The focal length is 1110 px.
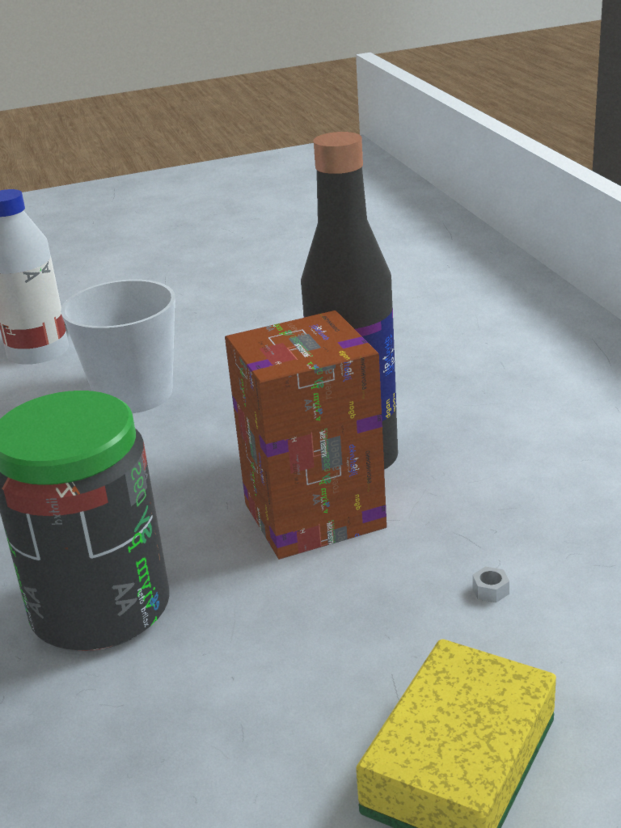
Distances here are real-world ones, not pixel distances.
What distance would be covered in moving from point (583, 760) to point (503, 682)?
2.11 inches

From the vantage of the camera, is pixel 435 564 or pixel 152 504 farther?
pixel 435 564

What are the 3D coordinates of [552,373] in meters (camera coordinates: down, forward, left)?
(-0.033, 0.884, -0.193)

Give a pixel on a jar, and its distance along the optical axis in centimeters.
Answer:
(81, 520), 58.9 centimeters

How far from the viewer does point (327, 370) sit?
2.130 feet

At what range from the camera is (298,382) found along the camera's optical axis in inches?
25.42

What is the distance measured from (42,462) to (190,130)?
158.04 inches

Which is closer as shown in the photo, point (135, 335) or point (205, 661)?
point (205, 661)

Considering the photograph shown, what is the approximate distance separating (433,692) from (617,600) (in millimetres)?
155

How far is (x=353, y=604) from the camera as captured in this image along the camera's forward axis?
25.97 inches

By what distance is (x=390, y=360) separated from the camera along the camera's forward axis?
74.7cm

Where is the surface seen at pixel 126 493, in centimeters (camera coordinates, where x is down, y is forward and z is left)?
(4.3, 60.0, 10.0)

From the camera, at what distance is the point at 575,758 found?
0.55 metres

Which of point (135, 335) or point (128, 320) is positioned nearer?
point (135, 335)

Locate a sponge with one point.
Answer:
[457,741]

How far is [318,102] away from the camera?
463.1 cm

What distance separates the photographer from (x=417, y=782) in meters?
0.50

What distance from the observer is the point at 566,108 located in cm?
429.0

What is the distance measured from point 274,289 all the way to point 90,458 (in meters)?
0.51
